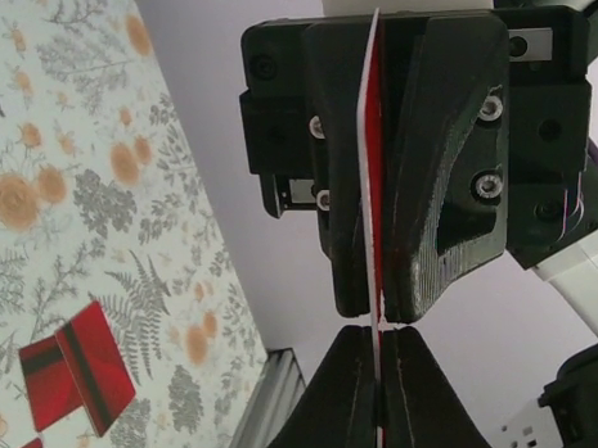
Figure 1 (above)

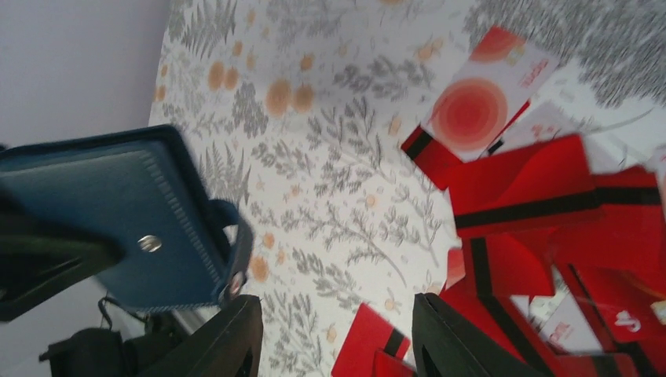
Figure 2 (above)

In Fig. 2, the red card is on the right.
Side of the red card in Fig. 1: left.
